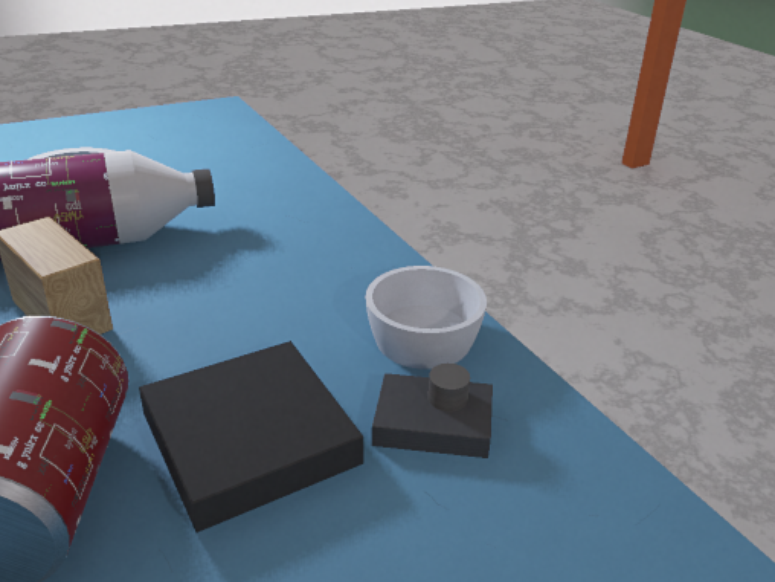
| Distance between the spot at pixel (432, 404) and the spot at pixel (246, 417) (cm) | 10.1 centimetres |
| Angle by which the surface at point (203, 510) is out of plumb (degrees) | 0° |
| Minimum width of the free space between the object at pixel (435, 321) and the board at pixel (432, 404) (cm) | 2.0 centimetres |
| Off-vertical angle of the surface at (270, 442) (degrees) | 90° |
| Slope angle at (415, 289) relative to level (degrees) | 78° |
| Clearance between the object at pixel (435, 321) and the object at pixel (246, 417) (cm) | 5.0 centimetres |
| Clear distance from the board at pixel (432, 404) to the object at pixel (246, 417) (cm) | 1.0 centimetres |
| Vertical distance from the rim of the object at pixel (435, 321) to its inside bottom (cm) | 2.6 centimetres |
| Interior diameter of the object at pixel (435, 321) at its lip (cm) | 7.0 centimetres |
